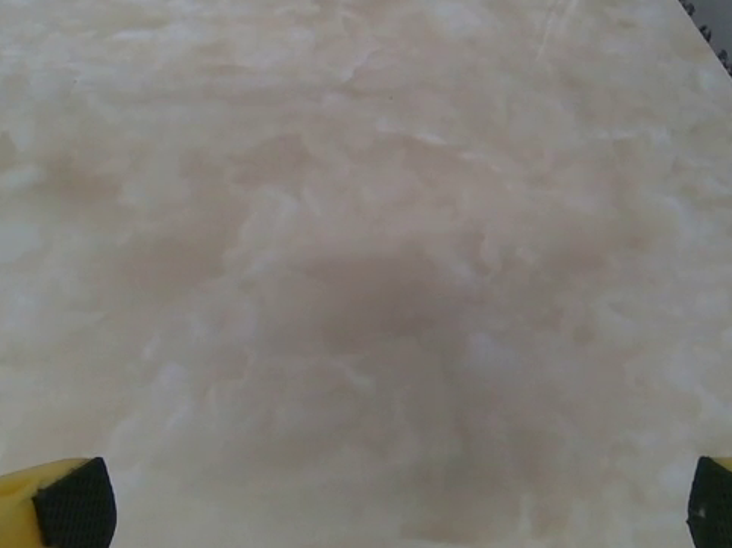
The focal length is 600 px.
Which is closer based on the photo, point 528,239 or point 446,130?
point 528,239

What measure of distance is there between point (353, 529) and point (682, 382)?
5.40 inches

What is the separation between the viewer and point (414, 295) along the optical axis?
236mm

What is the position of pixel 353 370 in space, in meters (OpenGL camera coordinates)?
(-0.004, -0.035, -0.220)

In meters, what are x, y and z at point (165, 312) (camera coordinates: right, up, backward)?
(-0.074, -0.014, -0.226)

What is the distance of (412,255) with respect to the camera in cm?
24.5

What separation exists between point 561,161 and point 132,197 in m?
0.191

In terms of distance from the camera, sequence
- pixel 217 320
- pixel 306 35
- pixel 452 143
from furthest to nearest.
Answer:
pixel 306 35
pixel 452 143
pixel 217 320

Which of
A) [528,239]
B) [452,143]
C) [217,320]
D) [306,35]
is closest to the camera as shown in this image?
[217,320]

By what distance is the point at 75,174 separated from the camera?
0.253m

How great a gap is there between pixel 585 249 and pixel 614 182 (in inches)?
1.71

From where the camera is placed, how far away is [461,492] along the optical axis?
201mm

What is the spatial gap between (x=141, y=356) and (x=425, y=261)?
0.371 feet

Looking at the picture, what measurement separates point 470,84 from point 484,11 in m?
0.060

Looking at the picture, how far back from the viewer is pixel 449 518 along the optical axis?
0.644 feet

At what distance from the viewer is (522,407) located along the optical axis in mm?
216

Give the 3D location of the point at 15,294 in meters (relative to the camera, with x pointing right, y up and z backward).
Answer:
(-0.128, -0.007, -0.225)

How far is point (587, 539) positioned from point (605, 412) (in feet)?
0.150

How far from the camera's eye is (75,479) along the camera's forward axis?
0.088 meters

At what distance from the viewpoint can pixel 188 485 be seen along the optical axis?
0.197 meters

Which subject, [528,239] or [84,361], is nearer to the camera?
[84,361]

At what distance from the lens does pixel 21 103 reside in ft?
0.883

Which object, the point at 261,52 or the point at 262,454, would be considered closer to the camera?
the point at 262,454
